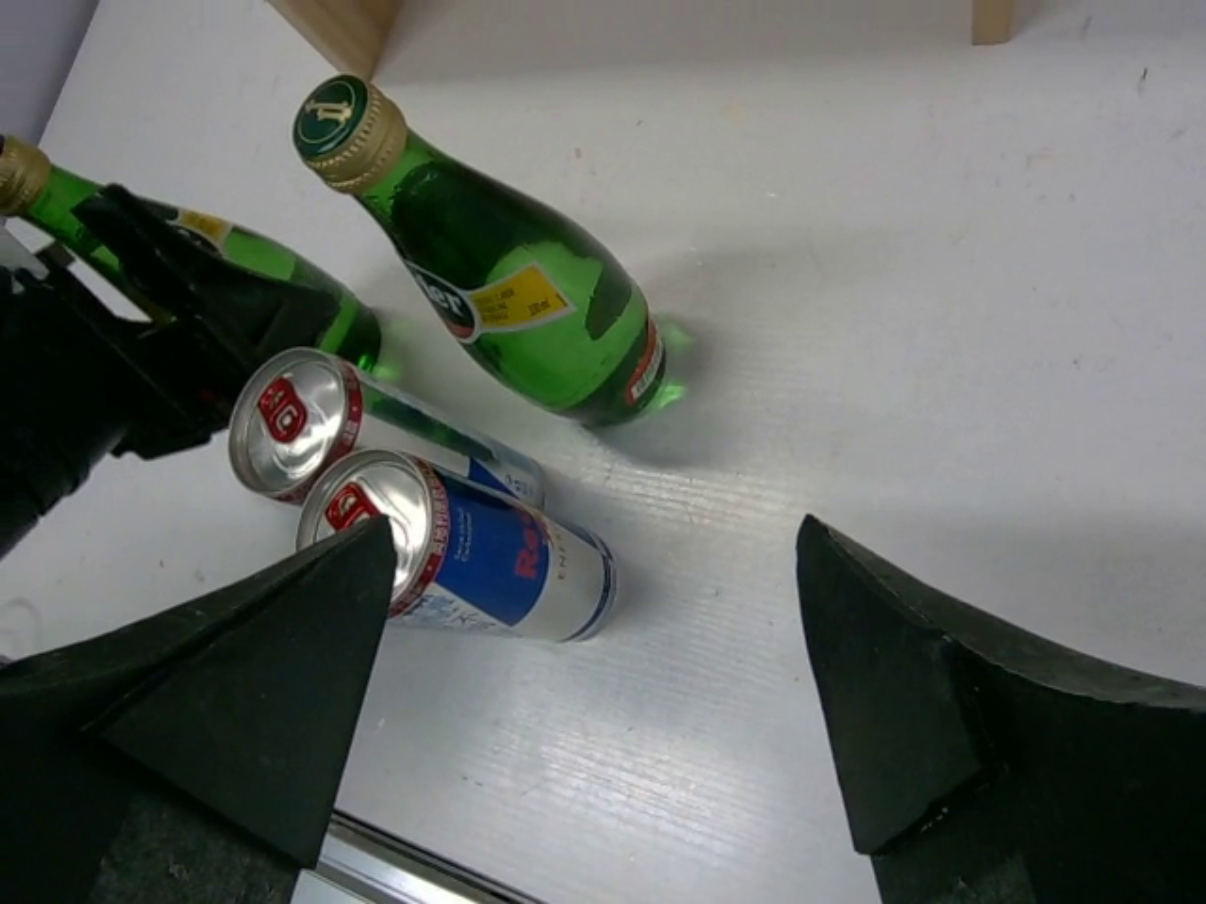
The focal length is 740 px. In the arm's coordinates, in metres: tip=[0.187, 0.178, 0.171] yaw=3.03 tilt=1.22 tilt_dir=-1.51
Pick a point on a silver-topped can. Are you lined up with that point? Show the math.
Silver-topped can: at (487, 564)
Spot straight below the gripper: (786, 609)
Error right in the image ~ -0.068 m
Error up in the image ~ 0.008 m
Image right, in the arm's axes = (cos(yaw), sin(yaw)) = (cos(3.03), sin(3.03)) = (-0.994, 0.111)
Image up, in the arm's axes = (-sin(yaw), cos(yaw)) = (-0.111, -0.994)
Move = error right * image right + error up * image up = -0.068 * (-0.994, 0.111) + 0.008 * (-0.111, -0.994) = (0.067, -0.016) m
New position = tip + move = (0.187, 0.178) + (0.067, -0.016) = (0.254, 0.162) m
Length of the move = sqrt(0.067**2 + (-0.016)**2) = 0.069 m
Lined up (within 0.02 m)? 0.069 >= 0.02, so no
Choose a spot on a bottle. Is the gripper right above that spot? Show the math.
Bottle: at (530, 292)
Spot straight below the gripper: (786, 609)
Error right in the image ~ -0.052 m
Error up in the image ~ 0.096 m
Image right, in the arm's axes = (cos(yaw), sin(yaw)) = (cos(3.03), sin(3.03)) = (-0.994, 0.111)
Image up, in the arm's axes = (-sin(yaw), cos(yaw)) = (-0.111, -0.994)
Move = error right * image right + error up * image up = -0.052 * (-0.994, 0.111) + 0.096 * (-0.111, -0.994) = (0.041, -0.101) m
New position = tip + move = (0.187, 0.178) + (0.041, -0.101) = (0.228, 0.077) m
Length of the move = sqrt(0.041**2 + (-0.101)**2) = 0.109 m
Lined up (within 0.02 m)? 0.109 >= 0.02, so no
